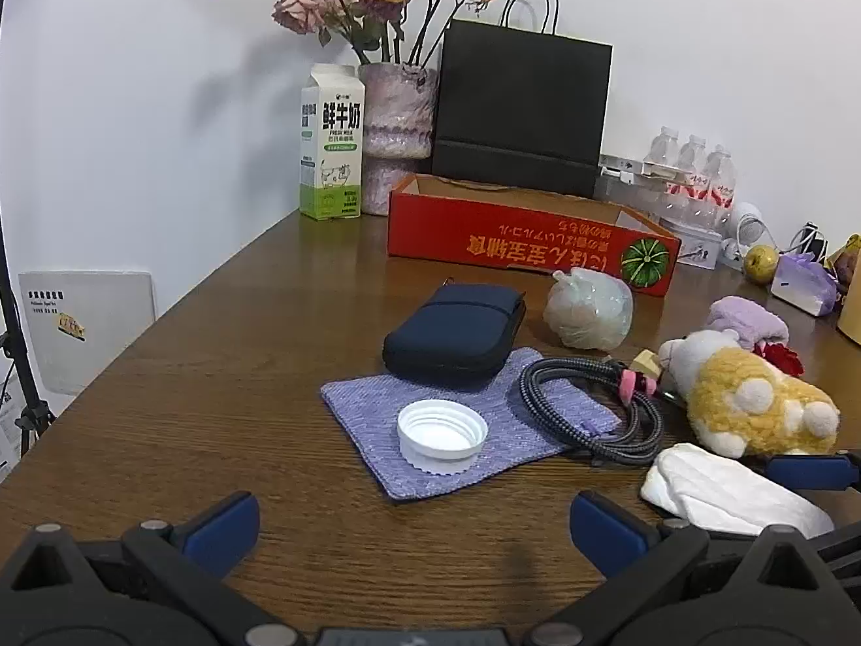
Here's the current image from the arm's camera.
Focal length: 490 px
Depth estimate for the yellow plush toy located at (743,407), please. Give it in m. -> about 0.216 metres
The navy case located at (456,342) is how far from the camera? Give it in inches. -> about 10.8 inches
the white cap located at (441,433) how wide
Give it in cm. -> about 3.9 centimetres
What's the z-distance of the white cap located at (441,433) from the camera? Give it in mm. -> about 215 millimetres
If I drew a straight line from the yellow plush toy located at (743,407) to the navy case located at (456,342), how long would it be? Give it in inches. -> about 6.5 inches
